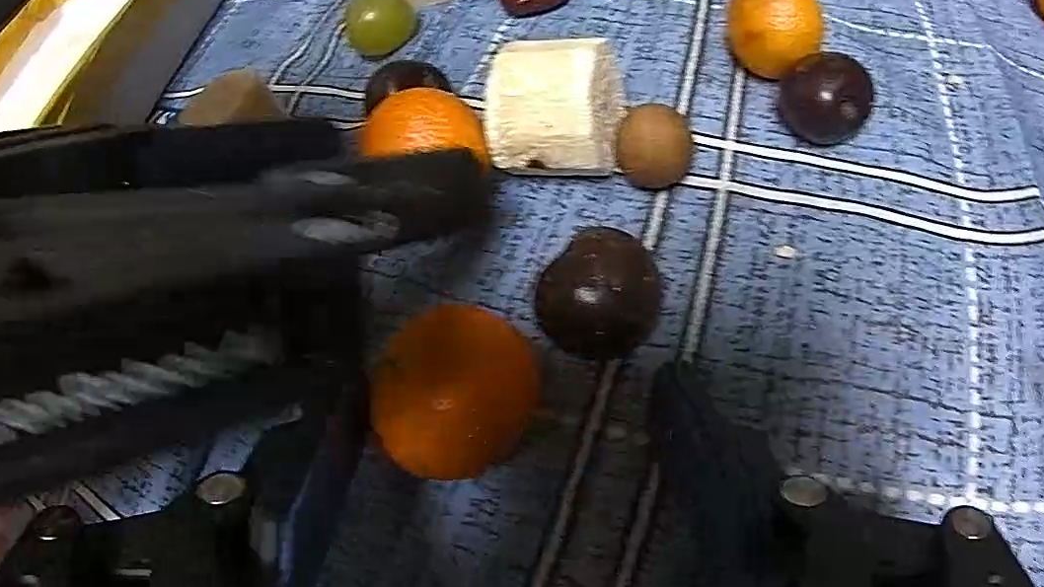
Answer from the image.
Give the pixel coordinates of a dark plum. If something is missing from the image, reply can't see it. (x=598, y=292)
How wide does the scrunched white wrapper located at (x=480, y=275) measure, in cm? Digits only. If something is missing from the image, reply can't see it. can't see it
